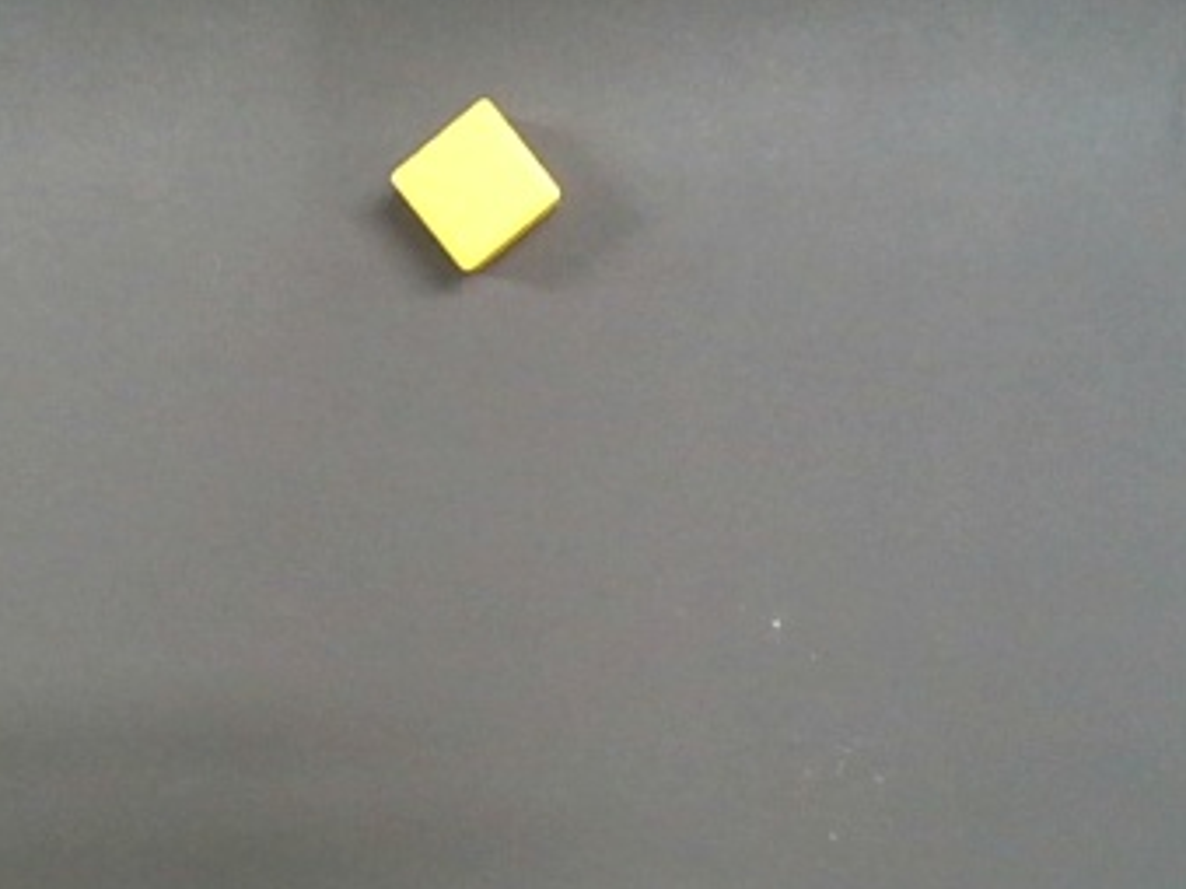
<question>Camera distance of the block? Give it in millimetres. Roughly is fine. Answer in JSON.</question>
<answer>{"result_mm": 544}</answer>
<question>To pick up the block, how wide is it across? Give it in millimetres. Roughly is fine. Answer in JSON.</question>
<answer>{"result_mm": 56}</answer>
